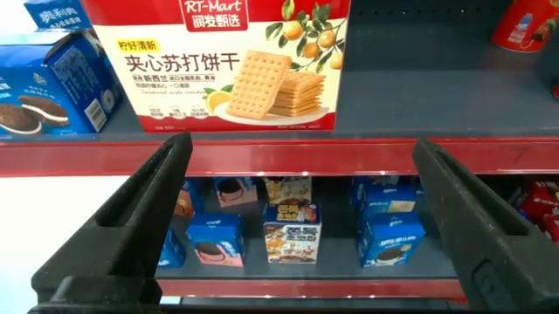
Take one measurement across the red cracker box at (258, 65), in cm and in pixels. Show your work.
Physical size ≈ 20.2 cm
Endpoints: (113, 65), (341, 65)
Size in pixels = 341 − 113 = 228 px
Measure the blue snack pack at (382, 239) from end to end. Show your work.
Physical size ≈ 12.3 cm
Endpoints: (358, 241), (422, 237)
Size in pixels = √((422 − 358)² + (241 − 237)²) = 64 px
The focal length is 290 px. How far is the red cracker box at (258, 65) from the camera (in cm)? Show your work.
Distance = focal length × physical size ÷ size in pixels = 290 × 20.2 ÷ 228 = 25.7 cm
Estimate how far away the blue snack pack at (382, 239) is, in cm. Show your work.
Distance = focal length × physical size ÷ size in pixels = 290 × 12.3 ÷ 64 = 55.7 cm
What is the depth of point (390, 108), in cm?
33.2
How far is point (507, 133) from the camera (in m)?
0.303
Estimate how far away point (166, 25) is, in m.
0.228
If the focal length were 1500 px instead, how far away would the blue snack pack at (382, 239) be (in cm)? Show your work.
Distance = focal length × physical size ÷ size in pixels = 1500 × 12.3 ÷ 64 = 288.3 cm
